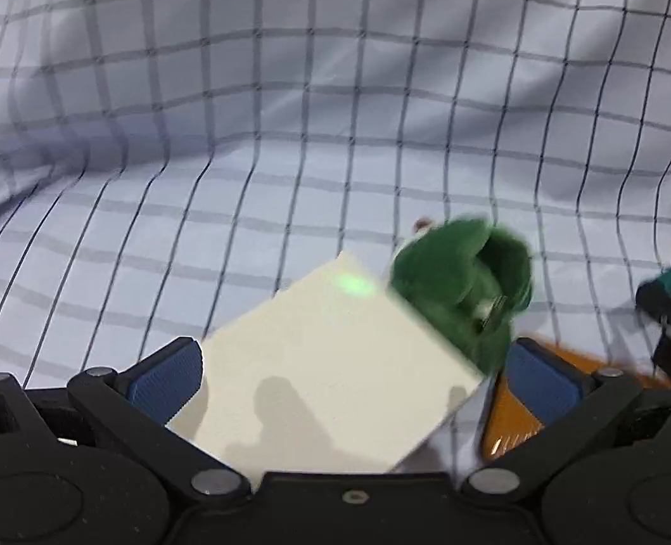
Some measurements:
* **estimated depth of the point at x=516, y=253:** 23cm
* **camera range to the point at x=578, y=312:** 28cm
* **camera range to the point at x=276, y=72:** 31cm
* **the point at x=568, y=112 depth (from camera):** 29cm
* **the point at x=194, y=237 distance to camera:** 30cm
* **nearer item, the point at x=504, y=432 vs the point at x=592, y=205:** the point at x=504, y=432
